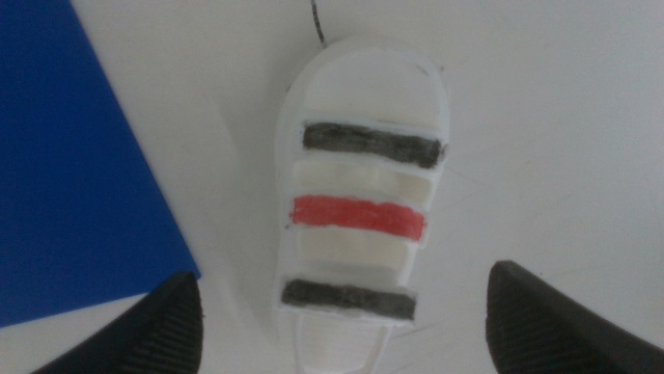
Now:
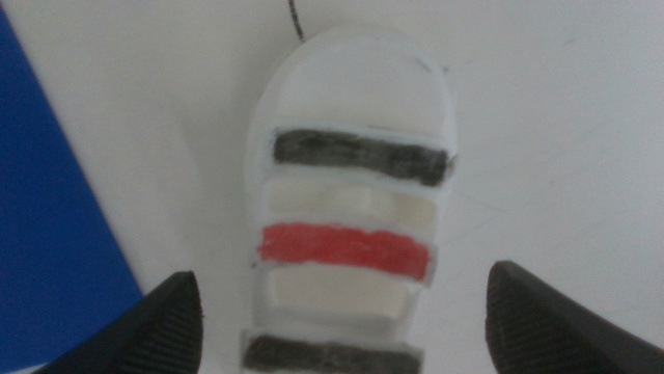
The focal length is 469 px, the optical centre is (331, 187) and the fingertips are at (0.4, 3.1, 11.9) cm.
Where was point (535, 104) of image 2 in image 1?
[517, 97]
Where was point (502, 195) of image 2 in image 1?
[487, 172]
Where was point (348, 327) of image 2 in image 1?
[360, 274]
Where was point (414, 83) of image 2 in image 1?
[415, 85]
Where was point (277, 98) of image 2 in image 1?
[304, 94]
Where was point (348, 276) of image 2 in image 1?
[361, 237]
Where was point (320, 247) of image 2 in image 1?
[339, 215]
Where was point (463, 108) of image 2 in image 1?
[456, 100]
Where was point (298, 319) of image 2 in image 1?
[322, 268]
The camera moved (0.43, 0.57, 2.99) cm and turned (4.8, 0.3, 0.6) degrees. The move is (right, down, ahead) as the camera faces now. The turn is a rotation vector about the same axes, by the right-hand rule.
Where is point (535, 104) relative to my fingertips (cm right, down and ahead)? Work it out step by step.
In image 1: (517, 97)
Lens distortion: small
Without the rotation = (517, 97) rotated by (-4.8, -0.3, -0.6) degrees = (511, 135)
Disparity in y = 135 − 104 = 31 px
Pixels from centre = 135 − 187 = -52 px
Depth = (focal length × move down − pixels from centre × move ahead) / disparity = (469 × 0.57 − (-52) × 2.99) / 31 = (267.33 − (-155.48)) / 31 = 422.81 / 31 = 13.6 cm
Right of the camera = (x − centre x) × depth / focal length = (535 − 331) × 13.6 / 469 = 5.9 cm
Down from the camera = (y − centre y) × depth / focal length = (104 − 187) × 13.6 / 469 = -2.4 cm
Offset = (right, down, depth) − fingertips = (5.9, -2.4, 13.6) − (0.4, 3.1, 11.9) = (5.5, -5.5, 1.7) cm
Between the fingers? no
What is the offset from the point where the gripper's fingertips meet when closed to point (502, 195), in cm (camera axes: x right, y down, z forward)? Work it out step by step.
In image 1: (487, 172)
Lens distortion: small
Without the rotation = (487, 172) rotated by (-4.8, -0.3, -0.6) degrees = (484, 210)
Disparity in x = 484 − 502 = -18 px
Pixels from centre = 484 − 331 = 153 px
Depth = (focal length × move right − pixels from centre × move ahead) / disparity = (469 × 0.43 − 153 × 2.99) / (-18) = (201.67 − 457.47) / (-18) = -255.8 / (-18) = 14.2 cm
Right of the camera = (x − centre x) × depth / focal length = (502 − 331) × 14.2 / 469 = 5.2 cm
Down from the camera = (y − centre y) × depth / focal length = (195 − 187) × 14.2 / 469 = 0.2 cm
Offset = (right, down, depth) − fingertips = (5.2, 0.2, 14.2) − (0.4, 3.1, 11.9) = (4.8, -2.9, 2.3) cm
Between the fingers? no
